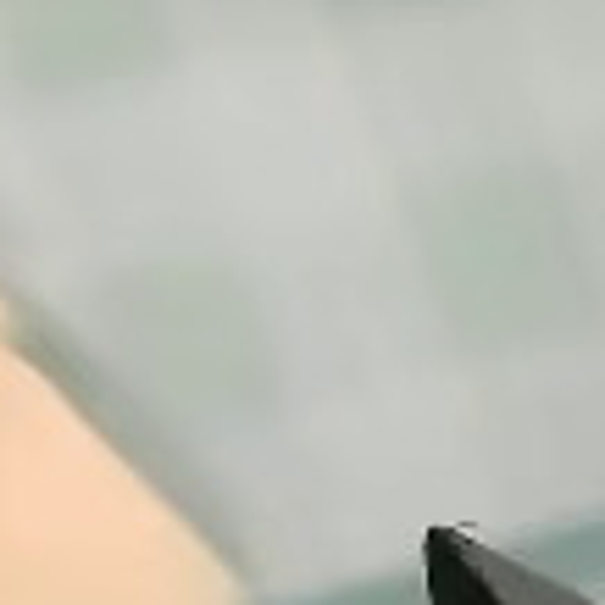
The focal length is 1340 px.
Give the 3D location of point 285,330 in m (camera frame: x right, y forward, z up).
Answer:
(-0.004, 0.306, -0.006)

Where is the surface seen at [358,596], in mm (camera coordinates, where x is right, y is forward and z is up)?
(13, 301, -66)

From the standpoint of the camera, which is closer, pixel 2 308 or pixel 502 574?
pixel 502 574

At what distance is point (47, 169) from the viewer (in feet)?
0.988

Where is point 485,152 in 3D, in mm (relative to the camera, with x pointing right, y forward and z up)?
(42, 315, 34)

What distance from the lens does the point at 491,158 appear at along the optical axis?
0.315 m

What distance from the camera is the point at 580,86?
1.045 feet

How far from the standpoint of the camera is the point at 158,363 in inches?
11.87

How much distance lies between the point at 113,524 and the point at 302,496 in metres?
0.043

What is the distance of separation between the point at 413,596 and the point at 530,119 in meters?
0.113

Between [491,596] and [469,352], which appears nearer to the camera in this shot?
[491,596]

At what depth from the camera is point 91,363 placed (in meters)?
0.300

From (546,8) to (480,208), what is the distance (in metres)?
0.049

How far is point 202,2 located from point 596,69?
0.093m

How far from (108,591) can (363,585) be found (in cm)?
5.8

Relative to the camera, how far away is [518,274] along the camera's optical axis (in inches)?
12.34

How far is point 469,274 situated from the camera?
31.2 cm

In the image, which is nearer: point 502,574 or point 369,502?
point 502,574

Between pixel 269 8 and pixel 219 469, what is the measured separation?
0.106m

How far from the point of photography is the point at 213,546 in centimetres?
29.9

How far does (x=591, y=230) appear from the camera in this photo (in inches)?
12.46
